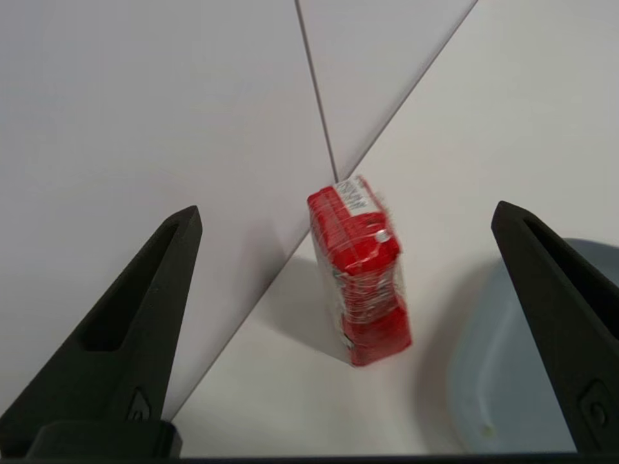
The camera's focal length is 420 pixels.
Which is the closer of the two, the spot at [36, 354] or the spot at [297, 234]?
=> The spot at [36, 354]
Distance of the spot at [369, 131] from the lens?
=> About 35.0 cm
Please determine whether the spot at [394, 431] is closer to the camera than the spot at [498, 146]. (Y/N)
=> Y
